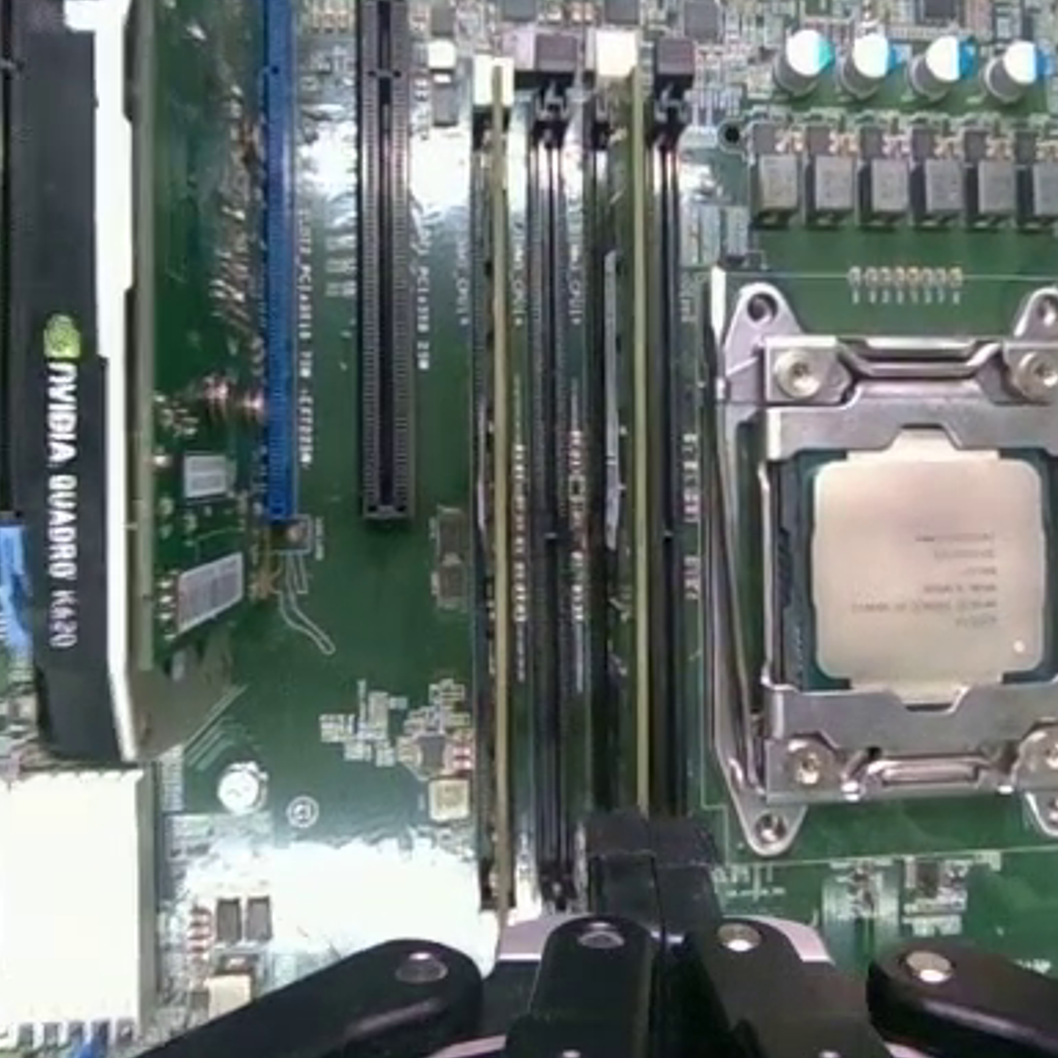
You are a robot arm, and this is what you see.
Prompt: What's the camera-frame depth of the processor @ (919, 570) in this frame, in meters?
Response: Approximately 0.194m.

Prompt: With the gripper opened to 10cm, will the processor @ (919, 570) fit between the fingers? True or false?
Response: True.

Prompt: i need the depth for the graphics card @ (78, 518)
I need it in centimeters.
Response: Approximately 11.9cm.

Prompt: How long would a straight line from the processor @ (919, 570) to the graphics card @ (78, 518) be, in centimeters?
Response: Approximately 13.8cm.

